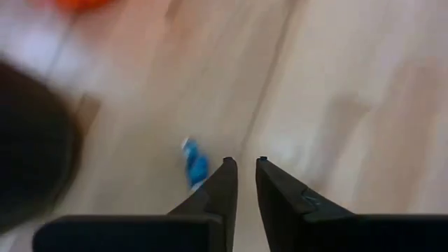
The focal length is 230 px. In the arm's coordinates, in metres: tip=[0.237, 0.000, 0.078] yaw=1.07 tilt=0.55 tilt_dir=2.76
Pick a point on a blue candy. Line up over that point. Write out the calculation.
Blue candy: pixel (197, 166)
Spot straight below the gripper: (245, 169)
Gap right in the image ≈ -0.039 m
Gap up in the image ≈ 0.003 m
Image right, in the arm's axes = (cos(yaw), sin(yaw)) = (cos(1.07), sin(1.07)) = (0.480, 0.877)
Image up, in the arm's axes = (-sin(yaw), cos(yaw)) = (-0.877, 0.480)
Move = gap right × image right + gap up × image up = -0.039 × (0.480, 0.877) + 0.003 × (-0.877, 0.480) = (-0.021, -0.033) m
Target = tip + move = (0.237, 0.000) + (-0.021, -0.033) = (0.216, -0.033) m
Length of the move = √((-0.021)² + (-0.033)²) = 0.039 m
Already lined up (within 0.02 m)? 0.039 ≥ 0.02, so no
